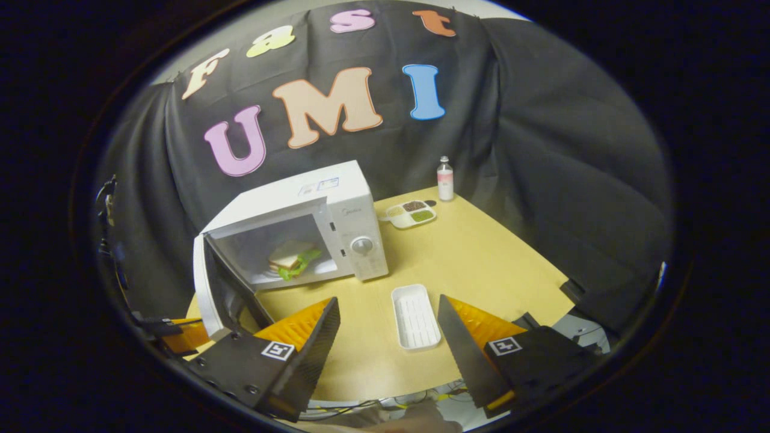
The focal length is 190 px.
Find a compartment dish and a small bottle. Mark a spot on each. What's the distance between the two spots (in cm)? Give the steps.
Compartment dish: at (411, 214), depth ≈ 66.8 cm
Small bottle: at (446, 178), depth ≈ 67.3 cm
Offset across the image ≈ 20.4 cm
Depth offset = 67.3 - 66.8 = 0.5 cm
Straight-line distance = √(offset across the image² + depth offset²) = √(20.4² + 0.5²) = 20.4 cm
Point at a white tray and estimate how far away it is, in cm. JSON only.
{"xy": [415, 316], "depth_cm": 33.6}
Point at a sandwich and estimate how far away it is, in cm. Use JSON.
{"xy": [291, 257], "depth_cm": 44.0}
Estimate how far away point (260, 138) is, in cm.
55.2
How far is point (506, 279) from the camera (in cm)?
36.9
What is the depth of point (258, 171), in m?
0.63
